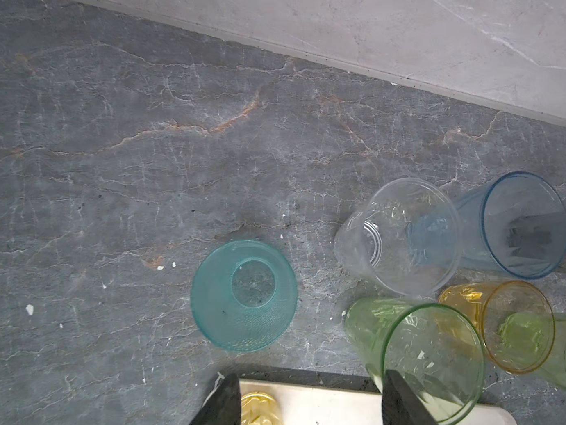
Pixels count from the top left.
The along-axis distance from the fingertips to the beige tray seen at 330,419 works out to 5.1 inches.
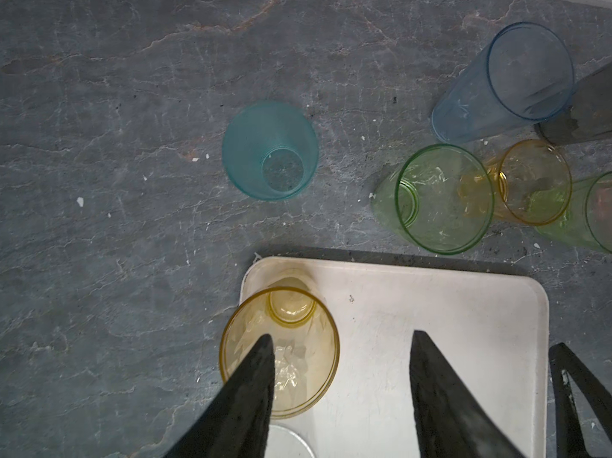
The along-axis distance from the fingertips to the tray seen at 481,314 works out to 7.7 inches.
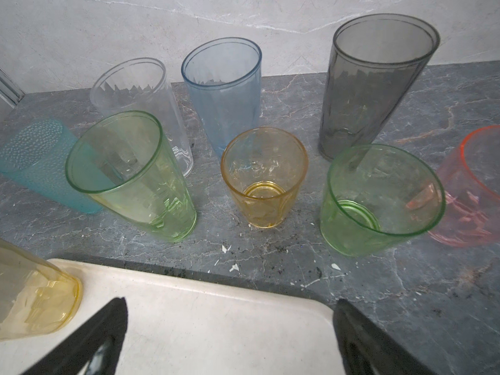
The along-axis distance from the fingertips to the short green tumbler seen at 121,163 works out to 5.4 inches.
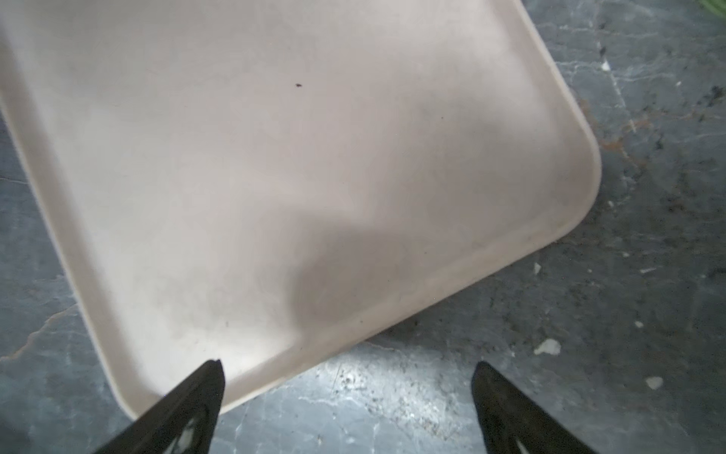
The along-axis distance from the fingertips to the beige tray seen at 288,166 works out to 3.1 inches.
